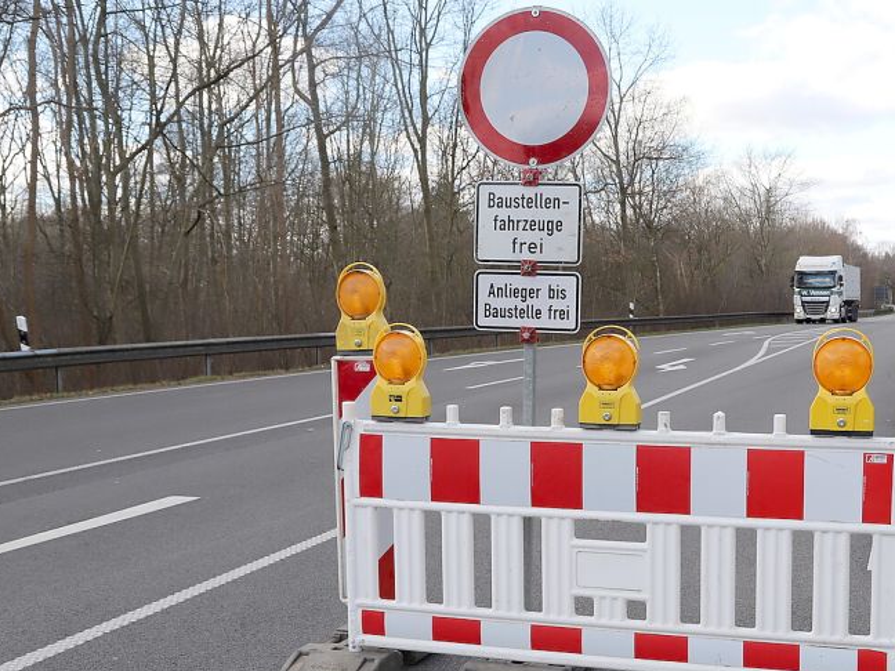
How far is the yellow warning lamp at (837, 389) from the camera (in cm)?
351.4
